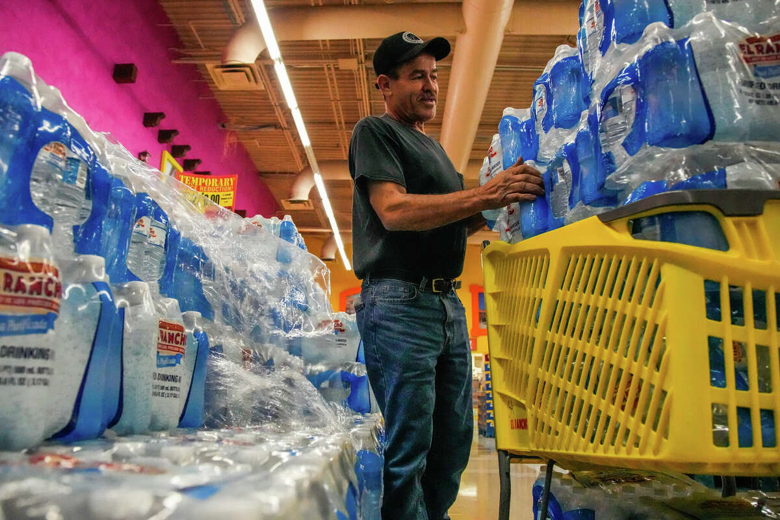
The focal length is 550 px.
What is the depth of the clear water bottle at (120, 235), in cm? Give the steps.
Opposite edges: (121, 177), (112, 283)
True span ≈ 26.1 cm
Span in pixels = √((121 - 112)² + (283 - 177)²) = 106 px
Distance from the camera = focal length × true span / span in pixels = 550 × 26.1 / 106 = 135.4 cm
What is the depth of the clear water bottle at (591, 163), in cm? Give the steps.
Opposite edges: (592, 107), (598, 207)
True span ≈ 20.9 cm
Span in pixels = √((598 - 592)² + (207 - 107)²) = 100 px
Distance from the camera = focal length × true span / span in pixels = 550 × 20.9 / 100 = 115.0 cm
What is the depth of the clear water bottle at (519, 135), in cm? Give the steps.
Opposite edges: (506, 107), (513, 164)
True span ≈ 16.6 cm
Span in pixels = √((513 - 506)² + (164 - 107)²) = 57 px
Distance from the camera = focal length × true span / span in pixels = 550 × 16.6 / 57 = 160.2 cm
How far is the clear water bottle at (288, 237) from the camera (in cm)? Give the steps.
Opposite edges: (288, 216), (282, 263)
True span ≈ 29.4 cm
Span in pixels = √((288 - 282)² + (263 - 216)²) = 47 px
Distance from the camera = focal length × true span / span in pixels = 550 × 29.4 / 47 = 344.0 cm
